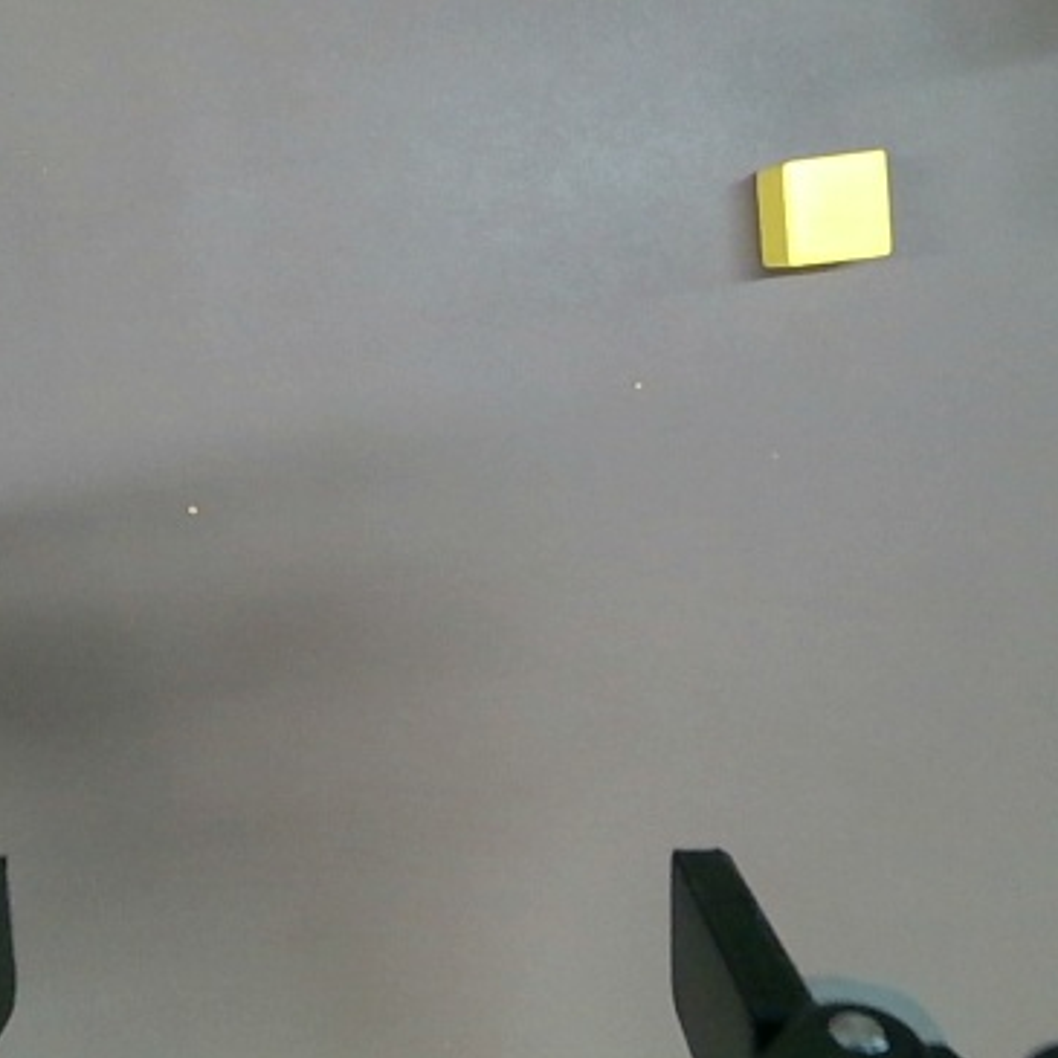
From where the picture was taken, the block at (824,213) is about 53.0 cm away.
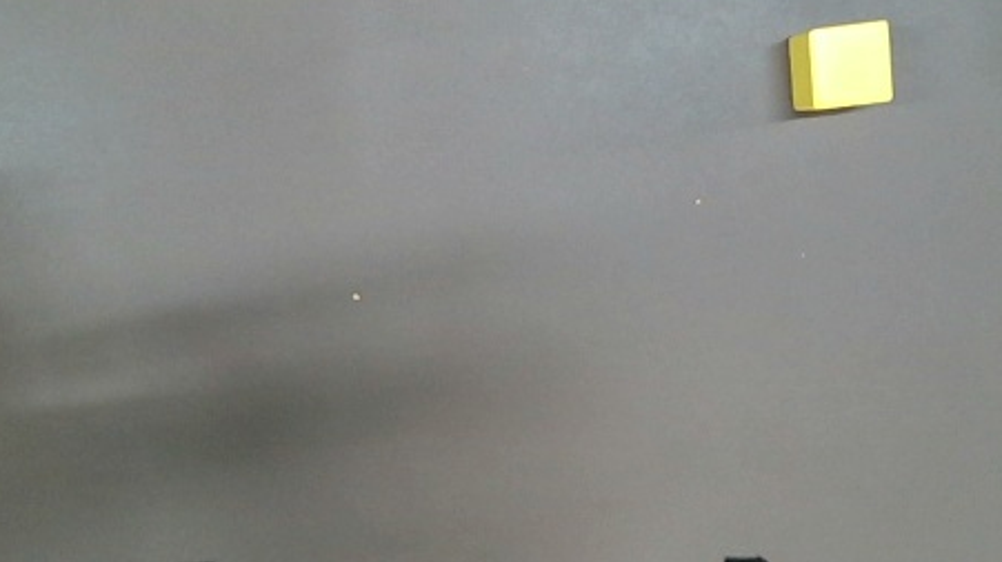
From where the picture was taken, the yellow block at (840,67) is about 52.8 cm away.
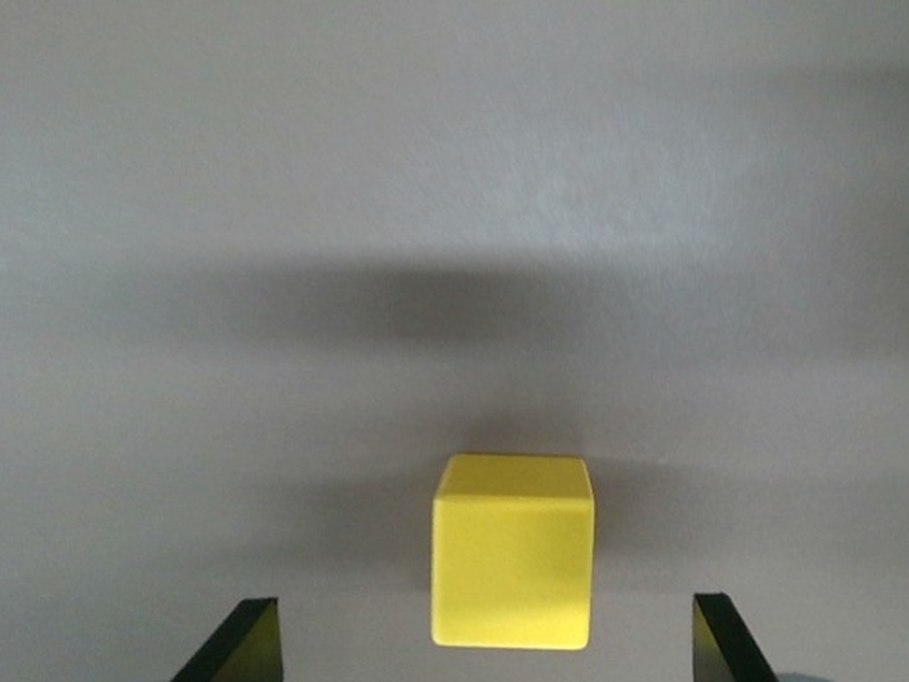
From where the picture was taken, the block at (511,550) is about 21.9 cm away.
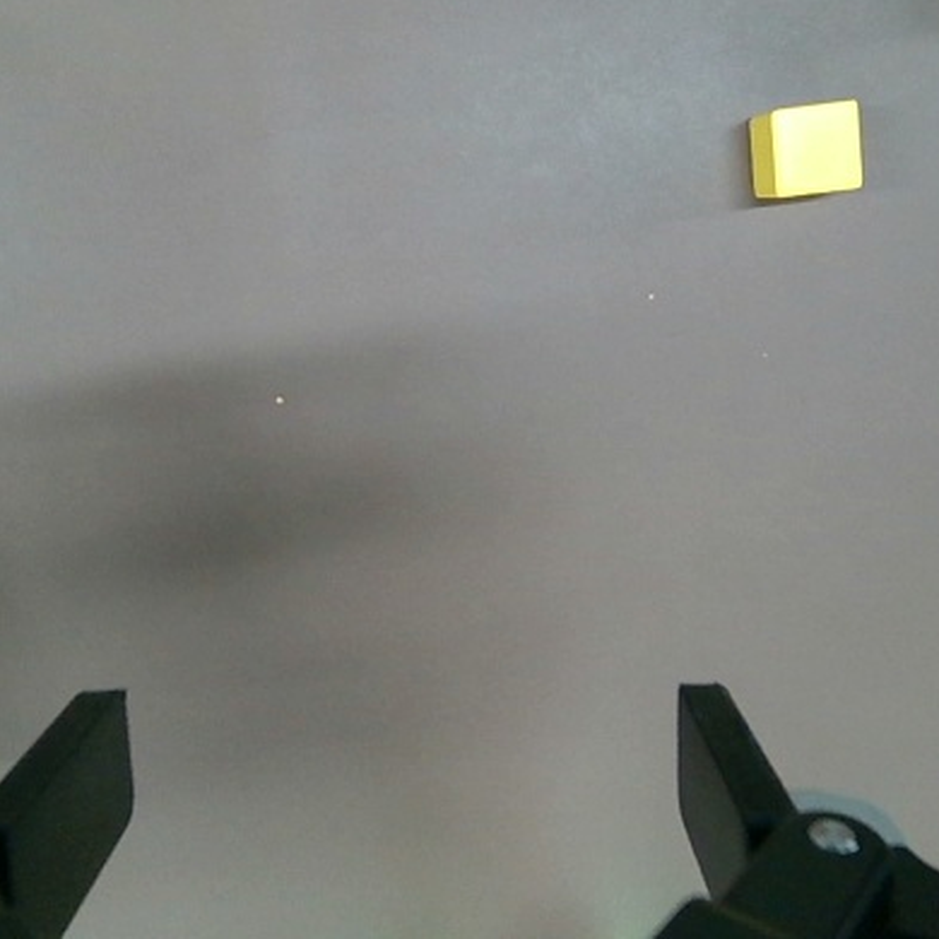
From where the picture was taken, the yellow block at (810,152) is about 52.7 cm away.
